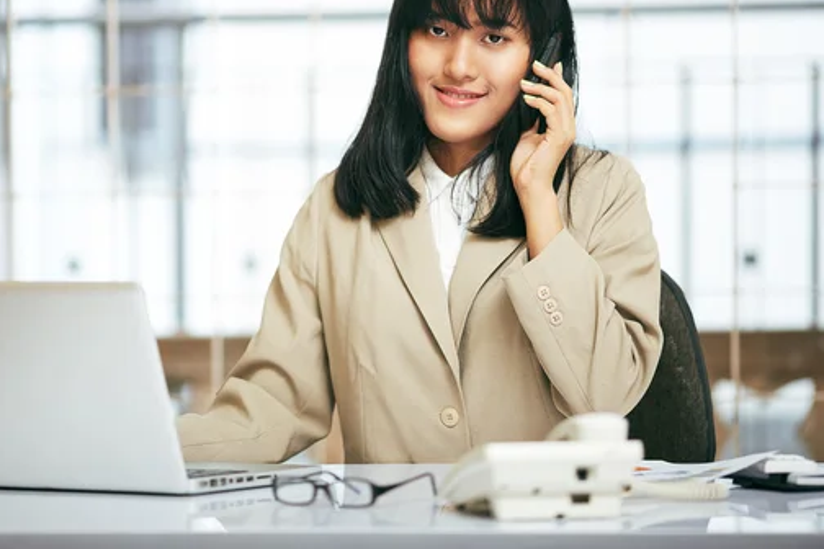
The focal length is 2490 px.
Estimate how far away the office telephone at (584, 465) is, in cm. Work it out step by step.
Opposite edges: (461, 511), (720, 480)
True size across the view ≈ 19.9 cm
Size in the image = √((720 - 461)² + (511 - 480)²) = 261 px
Distance = focal length × true size / size in the image = 2490 × 19.9 / 261 = 189.9 cm
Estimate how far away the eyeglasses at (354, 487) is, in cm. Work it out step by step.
Opposite edges: (271, 488), (437, 491)
True size across the view ≈ 13.7 cm
Size in the image = √((437 - 271)² + (491 - 488)²) = 166 px
Distance = focal length × true size / size in the image = 2490 × 13.7 / 166 = 205.5 cm
